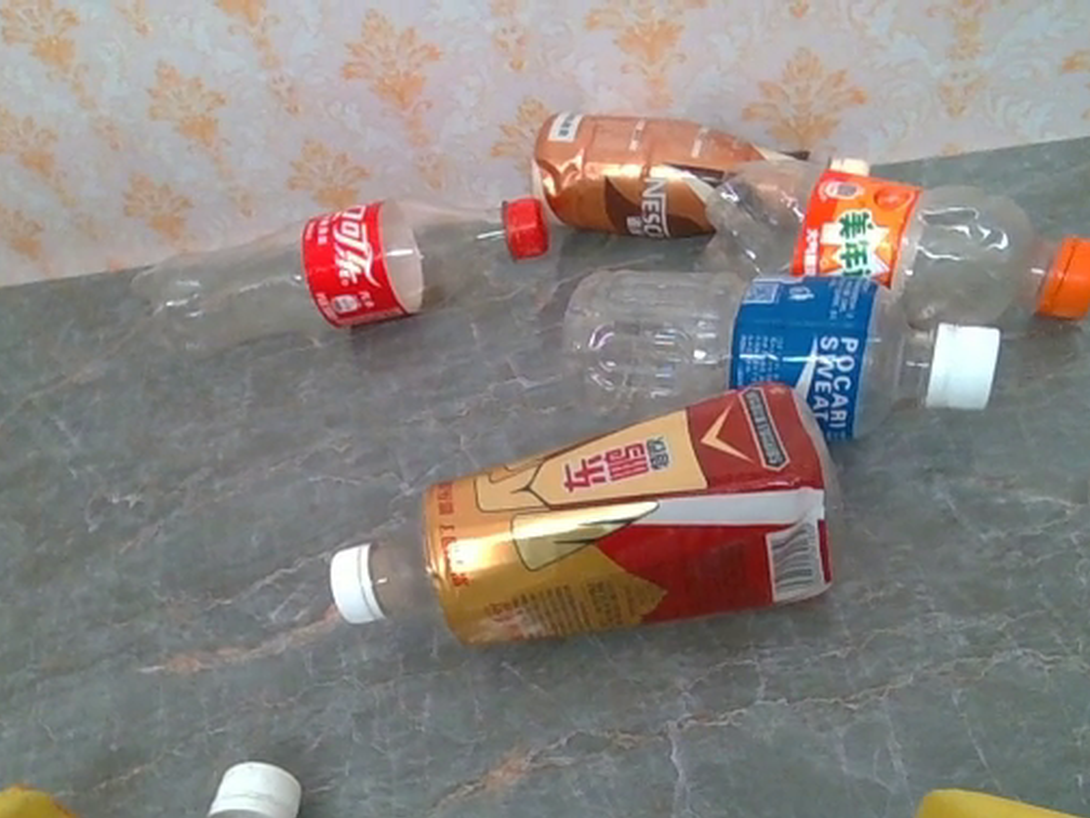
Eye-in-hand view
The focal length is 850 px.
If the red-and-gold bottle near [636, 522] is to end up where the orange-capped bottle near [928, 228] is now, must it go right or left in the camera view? right
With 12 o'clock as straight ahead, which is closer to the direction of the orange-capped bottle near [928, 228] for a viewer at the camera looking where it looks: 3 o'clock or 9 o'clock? 3 o'clock
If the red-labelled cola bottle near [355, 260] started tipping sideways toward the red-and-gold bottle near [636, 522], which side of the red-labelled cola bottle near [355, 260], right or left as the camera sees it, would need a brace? right
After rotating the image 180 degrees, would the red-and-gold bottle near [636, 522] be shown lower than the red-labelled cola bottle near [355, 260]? no
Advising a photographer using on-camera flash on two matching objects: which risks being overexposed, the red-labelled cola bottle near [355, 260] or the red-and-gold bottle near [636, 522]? the red-and-gold bottle
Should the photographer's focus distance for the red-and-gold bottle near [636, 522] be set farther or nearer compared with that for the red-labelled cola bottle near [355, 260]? nearer
